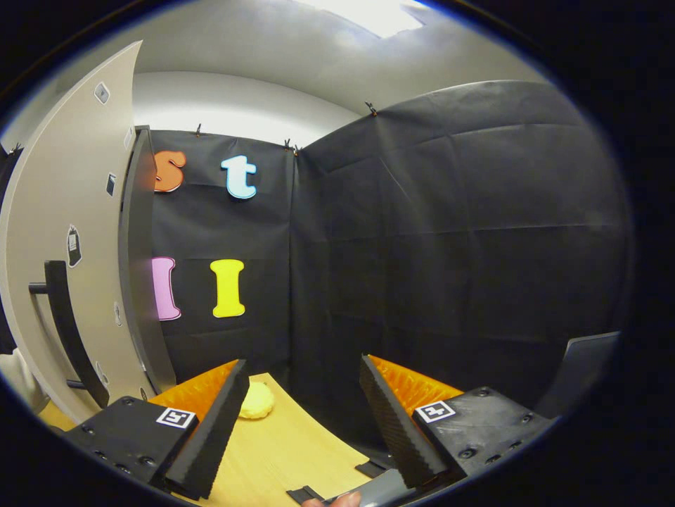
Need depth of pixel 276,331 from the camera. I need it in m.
Approx. 0.969 metres
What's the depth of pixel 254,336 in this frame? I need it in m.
Approx. 0.896 metres
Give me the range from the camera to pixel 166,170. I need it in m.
Approx. 0.646 metres
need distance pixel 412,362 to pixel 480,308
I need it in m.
Approx. 0.268 metres
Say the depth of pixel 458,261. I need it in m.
Approx. 0.495 metres
